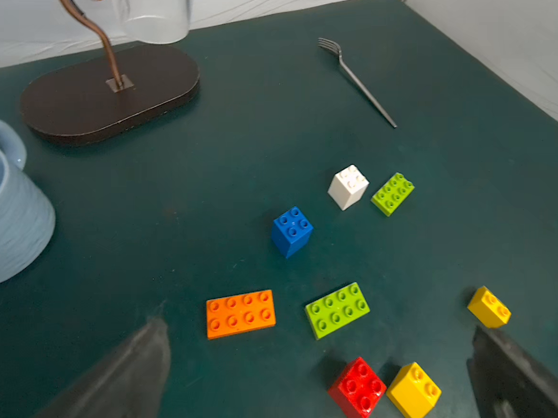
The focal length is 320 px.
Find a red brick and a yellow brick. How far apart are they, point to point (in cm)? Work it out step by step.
Red brick: at (355, 389), depth ≈ 26.7 cm
Yellow brick: at (414, 393), depth ≈ 28.8 cm
Gap across the image ≈ 5.7 cm
Depth gap = 28.8 − 26.7 = 2.1 cm
Total distance = √(gap across the image² + depth gap²) = √(5.7² + 2.1²) = 6.1 cm
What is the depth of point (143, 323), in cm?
29.6
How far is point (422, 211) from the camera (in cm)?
44.5
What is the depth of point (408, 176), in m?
0.48
